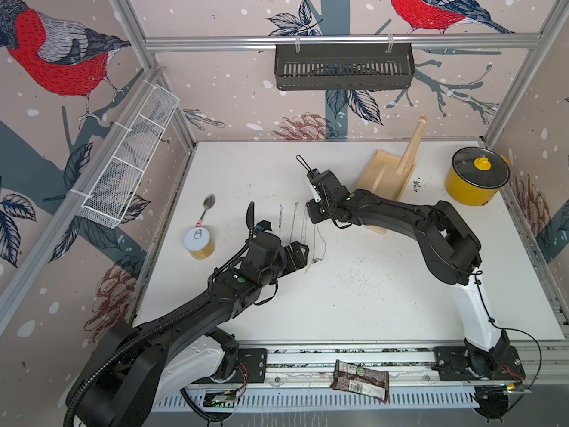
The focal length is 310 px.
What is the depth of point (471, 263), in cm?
57.5
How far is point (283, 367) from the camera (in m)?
0.757
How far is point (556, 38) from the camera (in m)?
0.908
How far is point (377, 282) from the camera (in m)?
0.880
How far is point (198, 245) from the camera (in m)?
0.898
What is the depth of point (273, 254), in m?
0.681
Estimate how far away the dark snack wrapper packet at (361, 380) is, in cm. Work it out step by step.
Real span ≈ 13.2 cm
Edge pixels: (333, 372), (389, 387)
Span in the image = √((389 − 333)² + (387 − 372)²) = 58 px
Distance from the camera = focal length × real span ÷ span in the image = 310 × 13.2 ÷ 58 = 70.6 cm
